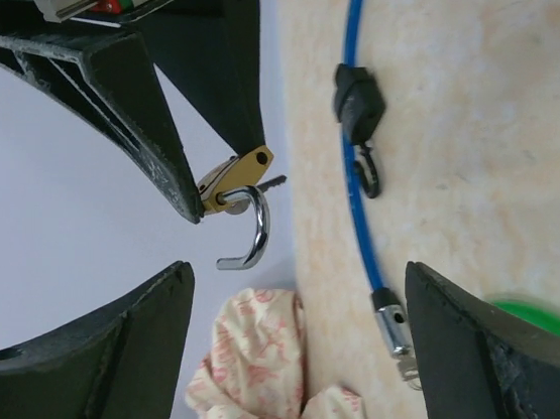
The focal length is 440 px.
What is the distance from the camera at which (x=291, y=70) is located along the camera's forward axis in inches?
25.31

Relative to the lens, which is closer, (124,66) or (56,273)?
(124,66)

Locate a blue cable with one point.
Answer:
[354,207]

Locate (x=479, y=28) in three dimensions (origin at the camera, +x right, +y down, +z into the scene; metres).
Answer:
(0.124, -0.112, 0.265)

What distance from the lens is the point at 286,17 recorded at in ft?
2.122

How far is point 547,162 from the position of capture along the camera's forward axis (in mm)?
223

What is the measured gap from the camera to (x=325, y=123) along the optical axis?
20.66 inches

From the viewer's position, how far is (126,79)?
0.135 meters

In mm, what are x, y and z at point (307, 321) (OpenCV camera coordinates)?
(42, 170, 654)

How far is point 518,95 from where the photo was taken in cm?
23.9

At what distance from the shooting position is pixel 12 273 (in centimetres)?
63.0

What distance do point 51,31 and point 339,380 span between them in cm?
50.5

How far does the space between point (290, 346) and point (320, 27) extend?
0.443 m

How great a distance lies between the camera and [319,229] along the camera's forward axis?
0.572 metres

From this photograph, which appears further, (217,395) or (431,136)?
(217,395)

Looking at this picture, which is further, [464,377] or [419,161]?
[419,161]

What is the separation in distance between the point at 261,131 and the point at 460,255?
0.621 feet

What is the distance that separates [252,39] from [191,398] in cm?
62.5
